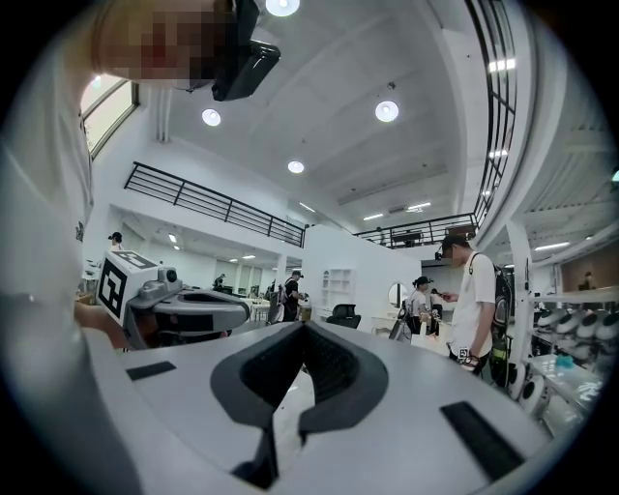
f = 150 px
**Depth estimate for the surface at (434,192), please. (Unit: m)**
From the viewpoint of this photo, the surface at (434,192) is 5.0 m away.

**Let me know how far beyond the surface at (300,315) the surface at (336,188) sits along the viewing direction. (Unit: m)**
The depth of the surface at (336,188) exceeds that of the surface at (300,315) by 2.2 m.

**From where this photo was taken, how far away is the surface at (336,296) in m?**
From the viewpoint of this photo, the surface at (336,296) is 4.0 m away.

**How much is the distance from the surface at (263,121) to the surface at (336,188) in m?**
From the surface at (263,121) to the surface at (336,188) it is 4.0 m.

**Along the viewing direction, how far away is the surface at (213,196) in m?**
The surface at (213,196) sits 3.8 m from the camera.

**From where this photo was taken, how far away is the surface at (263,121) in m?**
The distance from the camera to the surface at (263,121) is 3.5 m.

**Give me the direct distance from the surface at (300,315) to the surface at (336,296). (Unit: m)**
distance from the surface at (300,315) to the surface at (336,296) is roughly 1.2 m

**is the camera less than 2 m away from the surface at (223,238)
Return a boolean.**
False

